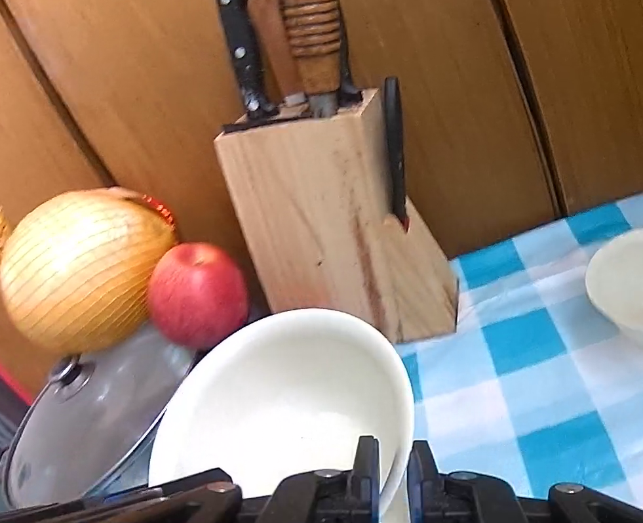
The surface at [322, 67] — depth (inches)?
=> approximately 11.5 in
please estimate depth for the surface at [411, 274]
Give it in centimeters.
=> approximately 36.8 cm
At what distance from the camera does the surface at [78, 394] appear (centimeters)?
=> approximately 38.5 cm
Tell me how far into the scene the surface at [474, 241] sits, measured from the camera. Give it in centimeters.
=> approximately 46.1 cm
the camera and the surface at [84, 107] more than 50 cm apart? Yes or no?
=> no
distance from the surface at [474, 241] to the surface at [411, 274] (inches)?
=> approximately 5.0 in
